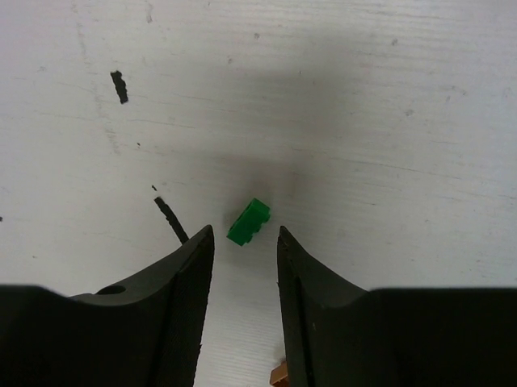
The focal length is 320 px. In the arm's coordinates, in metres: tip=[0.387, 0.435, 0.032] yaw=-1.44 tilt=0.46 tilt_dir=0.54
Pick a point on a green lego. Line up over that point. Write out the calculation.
Green lego: pixel (255, 215)
Spot straight below the gripper: (248, 225)
Gap right in the image ~ 0.003 m
Gap up in the image ~ 0.006 m
Image right, in the arm's axes = (cos(yaw), sin(yaw)) = (cos(-1.44), sin(-1.44)) = (0.130, -0.991)
Image up, in the arm's axes = (-sin(yaw), cos(yaw)) = (0.991, 0.130)
Move = gap right * image right + gap up * image up = 0.003 * (0.130, -0.991) + 0.006 * (0.991, 0.130) = (0.006, -0.002) m
New position = tip + move = (0.387, 0.435) + (0.006, -0.002) = (0.393, 0.433) m
Length of the move = sqrt(0.006**2 + (-0.002)**2) = 0.006 m
Lined up already (within 0.02 m)? 0.006 < 0.02, so yes
